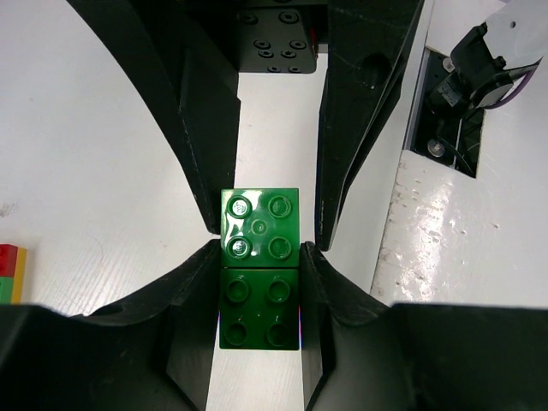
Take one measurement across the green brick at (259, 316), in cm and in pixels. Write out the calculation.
Actual span ≈ 3.0 cm
Edges: (259, 270), (259, 348)
Apparent span = 348 − 270 = 78 px
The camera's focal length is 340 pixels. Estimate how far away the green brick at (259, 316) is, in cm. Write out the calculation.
Distance from the camera = focal length × actual span / apparent span = 340 × 3.0 / 78 = 13.1 cm
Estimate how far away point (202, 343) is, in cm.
10.3
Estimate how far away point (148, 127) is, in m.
0.423
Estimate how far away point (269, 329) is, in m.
0.124
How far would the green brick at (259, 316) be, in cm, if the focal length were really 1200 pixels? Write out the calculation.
Distance from the camera = focal length × actual span / apparent span = 1200 × 3.0 / 78 = 46.2 cm
